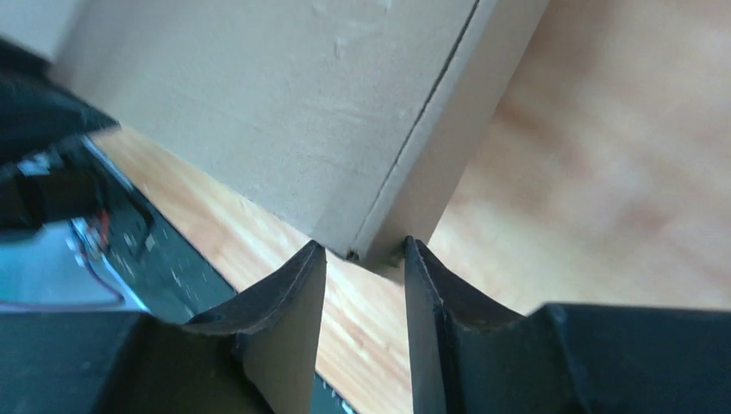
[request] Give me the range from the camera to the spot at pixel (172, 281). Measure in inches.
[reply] 15.8 inches
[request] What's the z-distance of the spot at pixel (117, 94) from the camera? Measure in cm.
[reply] 20.5 centimetres
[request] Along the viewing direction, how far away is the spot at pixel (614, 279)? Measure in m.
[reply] 0.211 metres
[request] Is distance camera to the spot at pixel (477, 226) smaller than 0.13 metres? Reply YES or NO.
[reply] NO
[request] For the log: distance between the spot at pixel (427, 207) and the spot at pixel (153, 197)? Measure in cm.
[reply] 35.0 centimetres
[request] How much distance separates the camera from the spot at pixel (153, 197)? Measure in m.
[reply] 0.399 metres
